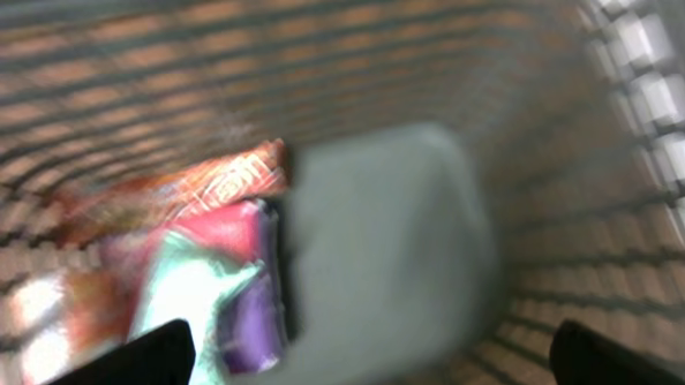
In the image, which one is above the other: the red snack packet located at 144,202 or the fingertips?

The red snack packet located at 144,202.

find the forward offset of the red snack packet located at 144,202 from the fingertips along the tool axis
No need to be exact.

8 in.

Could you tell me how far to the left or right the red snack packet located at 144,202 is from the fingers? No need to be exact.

Left: 7 in.

